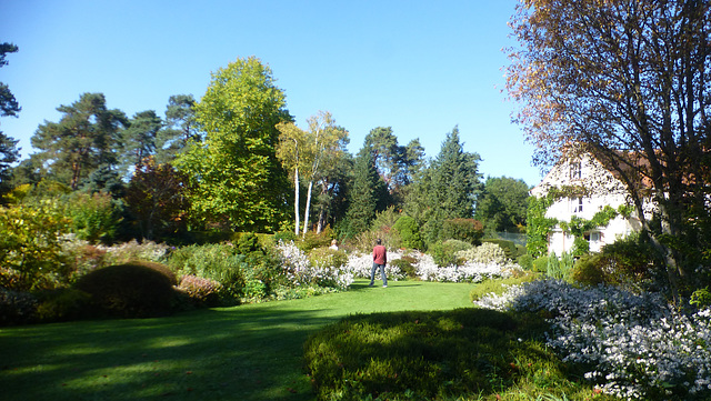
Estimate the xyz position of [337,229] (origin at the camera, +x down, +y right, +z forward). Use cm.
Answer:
(329, -209, 4491)

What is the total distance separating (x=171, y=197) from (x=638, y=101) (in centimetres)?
1786

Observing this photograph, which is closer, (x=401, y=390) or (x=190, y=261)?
(x=401, y=390)

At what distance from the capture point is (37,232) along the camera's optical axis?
7.09m

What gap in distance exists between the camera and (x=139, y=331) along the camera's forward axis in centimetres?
579

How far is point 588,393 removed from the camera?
12.8 feet

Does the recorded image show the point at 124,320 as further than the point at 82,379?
Yes

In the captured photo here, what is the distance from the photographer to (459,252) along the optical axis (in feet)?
63.8

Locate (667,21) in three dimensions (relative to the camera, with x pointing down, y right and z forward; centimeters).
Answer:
(-261, 454, 575)

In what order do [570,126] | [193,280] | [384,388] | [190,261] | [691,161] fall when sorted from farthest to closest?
1. [190,261]
2. [193,280]
3. [570,126]
4. [691,161]
5. [384,388]

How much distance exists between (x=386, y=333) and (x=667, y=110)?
208 inches

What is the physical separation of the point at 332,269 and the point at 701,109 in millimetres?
9248

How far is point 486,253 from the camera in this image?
19.3 metres

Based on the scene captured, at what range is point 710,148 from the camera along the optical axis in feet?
17.0

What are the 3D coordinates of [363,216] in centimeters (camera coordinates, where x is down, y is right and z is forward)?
(175, 94, 4444)

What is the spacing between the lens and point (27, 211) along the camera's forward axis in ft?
23.1

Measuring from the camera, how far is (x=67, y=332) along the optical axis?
216 inches

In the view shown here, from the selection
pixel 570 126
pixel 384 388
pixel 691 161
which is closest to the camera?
pixel 384 388

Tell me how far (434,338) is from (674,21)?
5.69 m

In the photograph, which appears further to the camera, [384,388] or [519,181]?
[519,181]

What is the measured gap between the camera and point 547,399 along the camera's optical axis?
370 centimetres

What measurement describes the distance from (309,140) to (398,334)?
81.6ft

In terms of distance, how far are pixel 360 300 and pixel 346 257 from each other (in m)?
3.72
